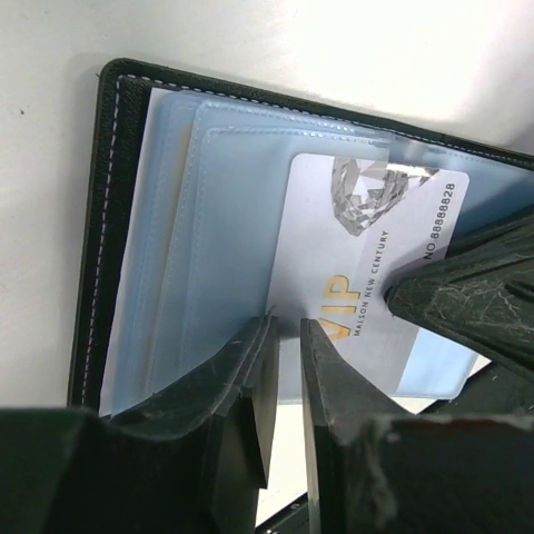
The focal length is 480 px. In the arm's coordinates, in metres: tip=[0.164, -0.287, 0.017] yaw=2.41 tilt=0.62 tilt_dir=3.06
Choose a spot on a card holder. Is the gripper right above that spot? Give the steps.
Card holder: pixel (132, 78)
Going straight down, the gripper lands at: (271, 309)
Gap right in the image ≈ -0.033 m
Gap up in the image ≈ 0.074 m
Image right, in the arm's axes = (cos(yaw), sin(yaw)) = (cos(2.41), sin(2.41)) = (-0.744, 0.668)
Image up, in the arm's axes = (-sin(yaw), cos(yaw)) = (-0.668, -0.744)
Move = gap right × image right + gap up × image up = -0.033 × (-0.744, 0.668) + 0.074 × (-0.668, -0.744) = (-0.025, -0.077) m
New position = tip + move = (0.164, -0.287) + (-0.025, -0.077) = (0.139, -0.364) m
Distance to move = √((-0.025)² + (-0.077)²) = 0.081 m
Lined up (within 0.02 m)? 0.081 ≥ 0.02, so no
